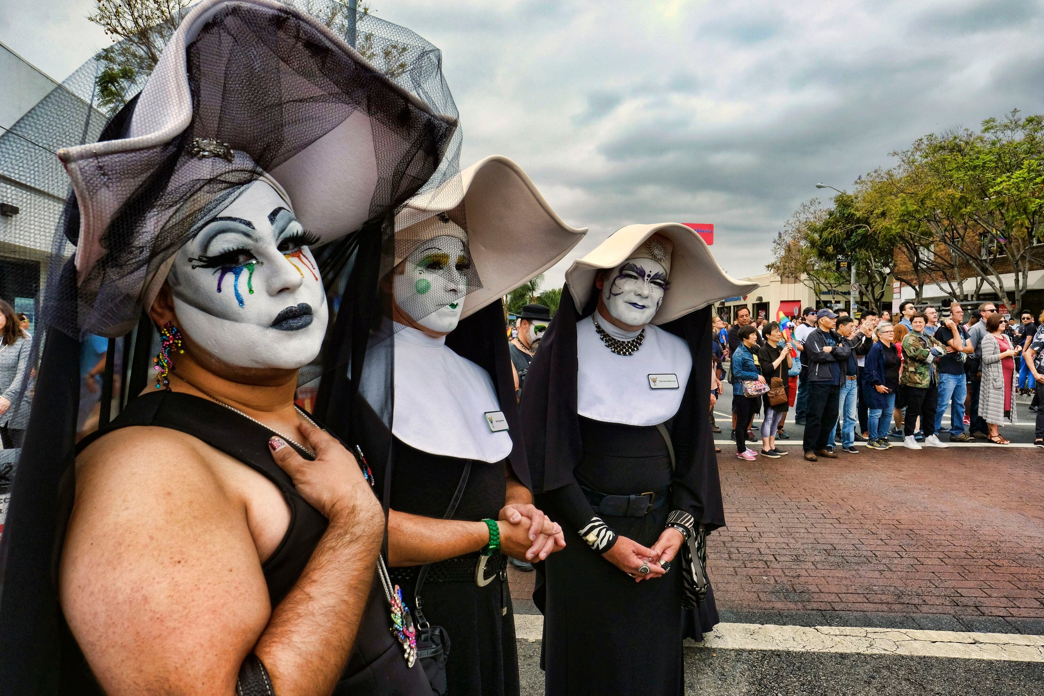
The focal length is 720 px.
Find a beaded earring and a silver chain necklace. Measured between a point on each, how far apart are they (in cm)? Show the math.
Beaded earring: at (165, 353), depth ≈ 74.2 cm
Silver chain necklace: at (253, 418), depth ≈ 75.1 cm
Gap in the image plane ≈ 11.1 cm
Depth gap = 75.1 - 74.2 = 0.9 cm
Total distance = √(gap in the image plane² + depth gap²) = √(11.1² + 0.9²) = 11.1 cm
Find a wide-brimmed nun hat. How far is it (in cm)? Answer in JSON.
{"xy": [491, 228], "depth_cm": 132.4}
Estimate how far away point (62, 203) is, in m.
0.622
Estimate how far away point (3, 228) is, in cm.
63.7
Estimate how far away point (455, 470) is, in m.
1.114
